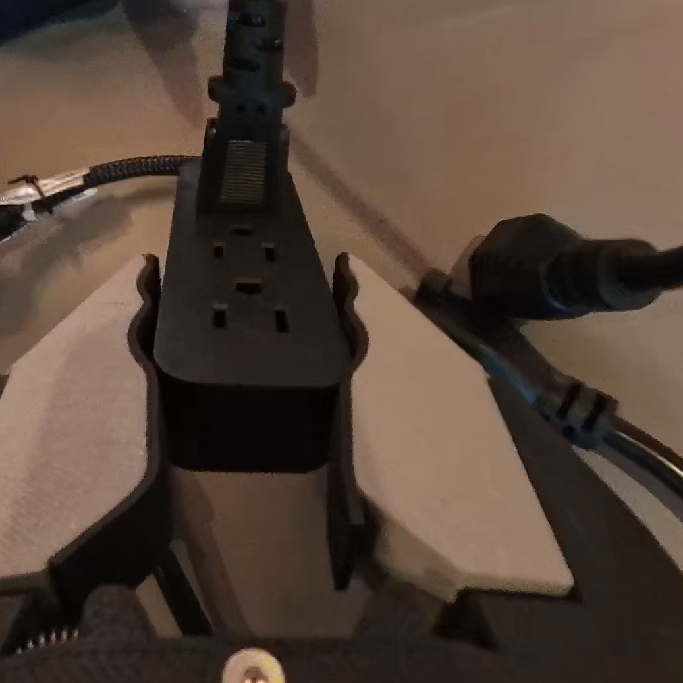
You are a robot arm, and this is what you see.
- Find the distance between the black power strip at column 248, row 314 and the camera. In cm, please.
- about 10.8 cm
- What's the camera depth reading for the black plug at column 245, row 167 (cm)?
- about 14.2 cm
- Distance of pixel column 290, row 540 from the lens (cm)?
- about 17.7 cm
